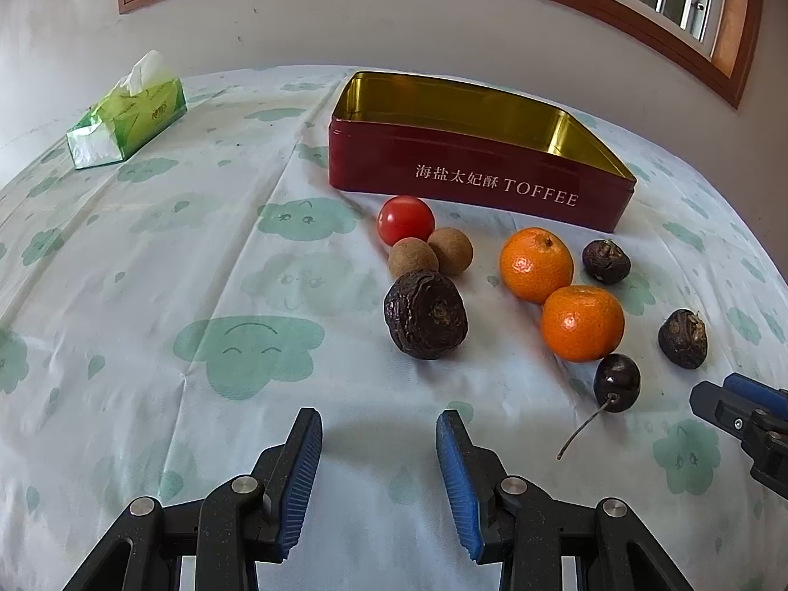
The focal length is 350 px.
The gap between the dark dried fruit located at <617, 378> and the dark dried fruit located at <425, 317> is 6.5cm.
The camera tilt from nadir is 42 degrees.
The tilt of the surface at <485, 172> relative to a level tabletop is 89 degrees.
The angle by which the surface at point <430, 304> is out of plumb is 50 degrees.
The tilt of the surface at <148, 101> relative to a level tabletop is 53 degrees.
